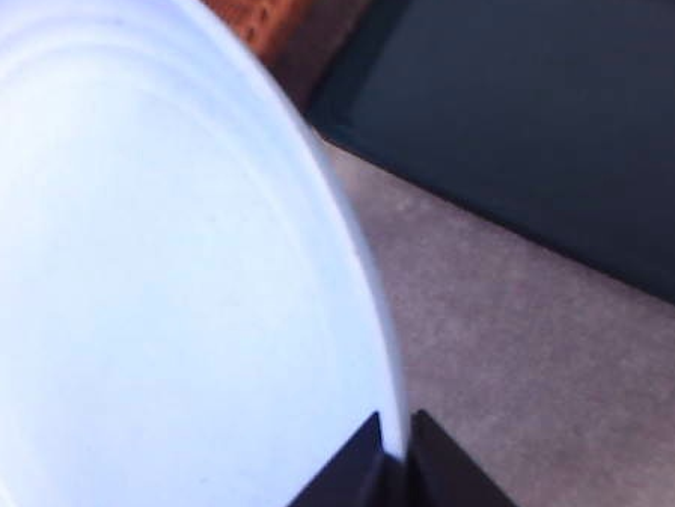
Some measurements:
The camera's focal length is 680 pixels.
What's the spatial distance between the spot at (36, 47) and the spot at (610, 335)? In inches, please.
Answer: approx 9.9 inches
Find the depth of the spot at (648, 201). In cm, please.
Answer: About 31.4 centimeters from the camera.
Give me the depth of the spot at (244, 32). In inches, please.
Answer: Estimated at 13.6 inches.
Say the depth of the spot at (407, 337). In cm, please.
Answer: About 32.9 centimeters from the camera.
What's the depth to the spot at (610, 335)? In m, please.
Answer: That's 0.301 meters.
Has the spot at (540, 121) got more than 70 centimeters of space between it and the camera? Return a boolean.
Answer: False
